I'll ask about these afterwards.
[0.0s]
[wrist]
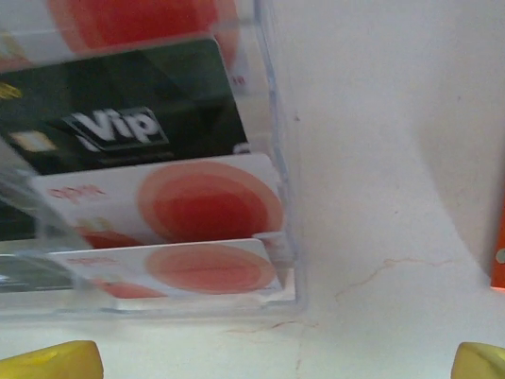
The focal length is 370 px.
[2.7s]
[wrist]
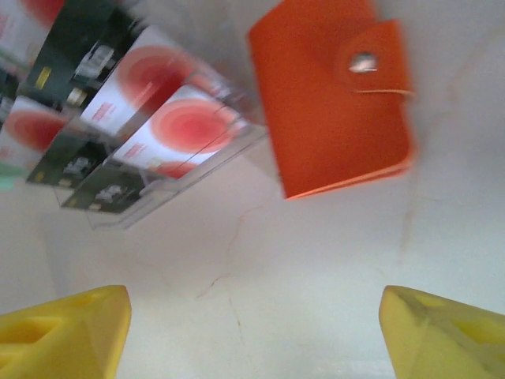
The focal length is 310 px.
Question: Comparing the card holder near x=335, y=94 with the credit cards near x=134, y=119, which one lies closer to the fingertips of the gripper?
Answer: card holder

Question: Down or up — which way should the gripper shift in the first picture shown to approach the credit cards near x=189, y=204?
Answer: up

